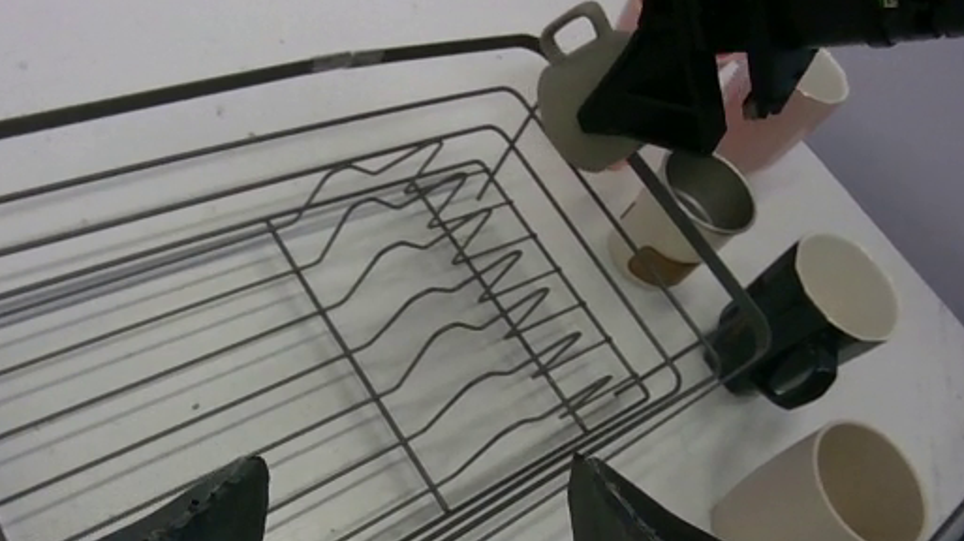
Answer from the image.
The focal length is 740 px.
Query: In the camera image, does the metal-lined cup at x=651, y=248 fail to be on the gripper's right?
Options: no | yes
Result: no
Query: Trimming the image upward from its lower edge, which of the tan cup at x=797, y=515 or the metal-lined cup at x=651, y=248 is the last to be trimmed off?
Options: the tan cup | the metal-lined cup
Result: the metal-lined cup
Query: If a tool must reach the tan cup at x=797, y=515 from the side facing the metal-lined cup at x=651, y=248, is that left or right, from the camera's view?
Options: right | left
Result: left
